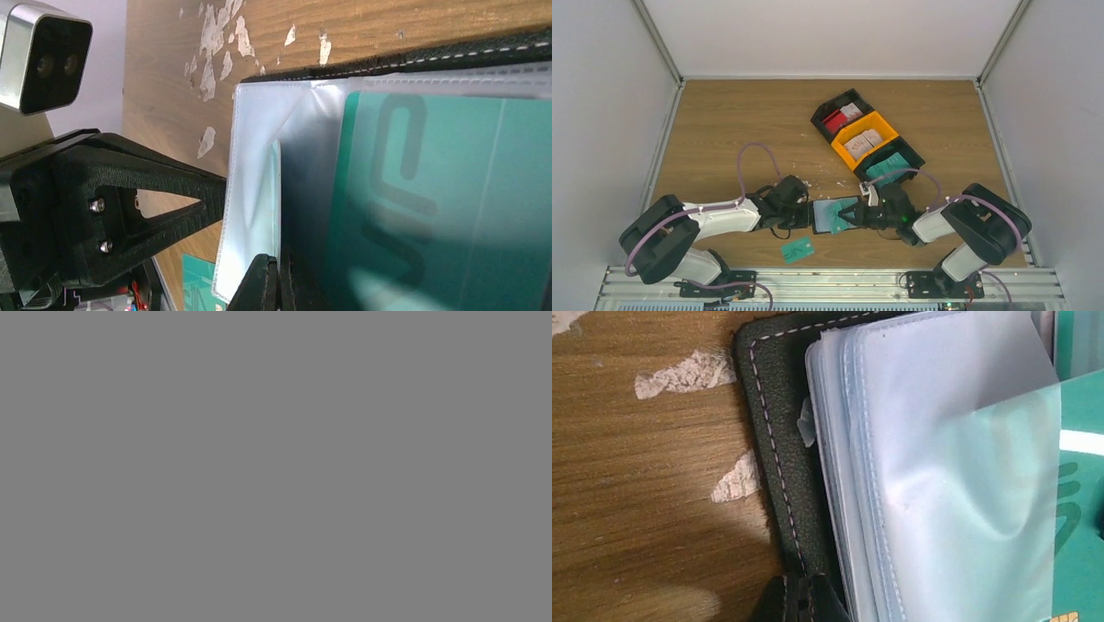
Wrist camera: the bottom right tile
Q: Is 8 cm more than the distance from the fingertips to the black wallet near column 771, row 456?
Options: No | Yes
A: Yes
